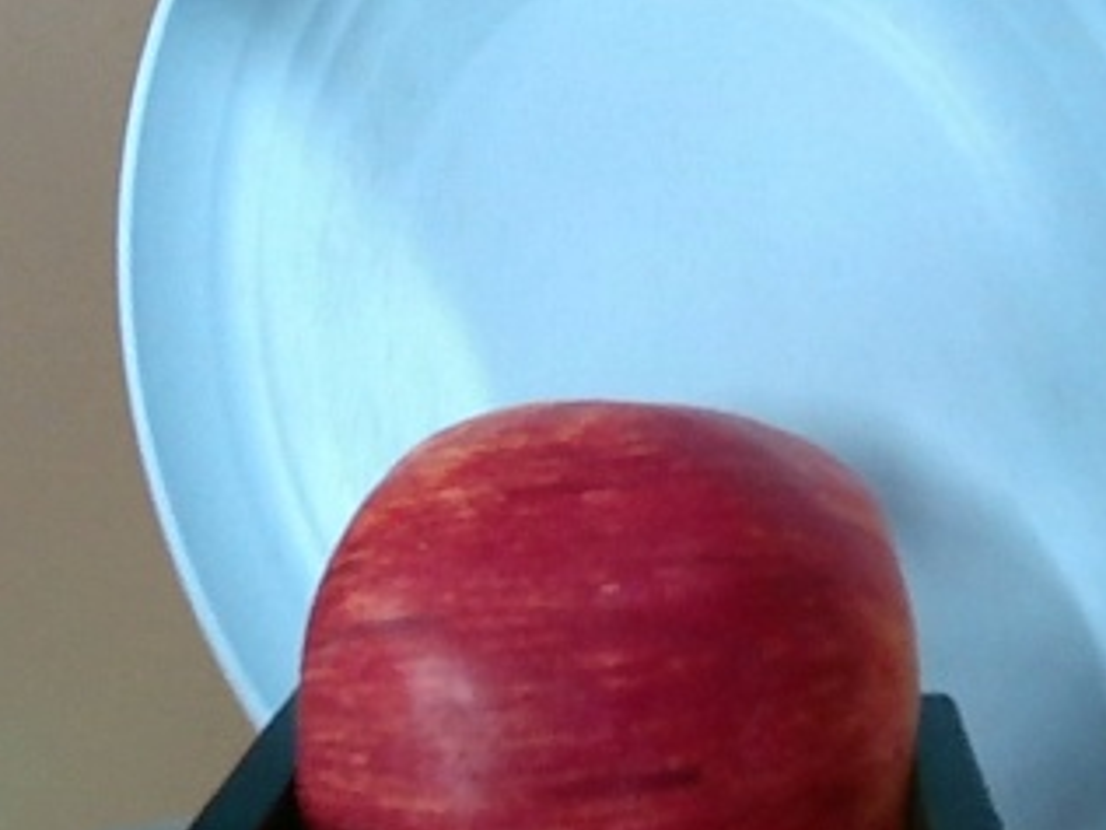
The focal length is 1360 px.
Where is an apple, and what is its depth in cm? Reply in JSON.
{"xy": [614, 695], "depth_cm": 12.1}
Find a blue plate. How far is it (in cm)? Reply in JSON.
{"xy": [677, 15], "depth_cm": 19.9}
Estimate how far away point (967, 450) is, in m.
0.18
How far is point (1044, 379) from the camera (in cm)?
17.7
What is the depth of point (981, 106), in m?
0.18
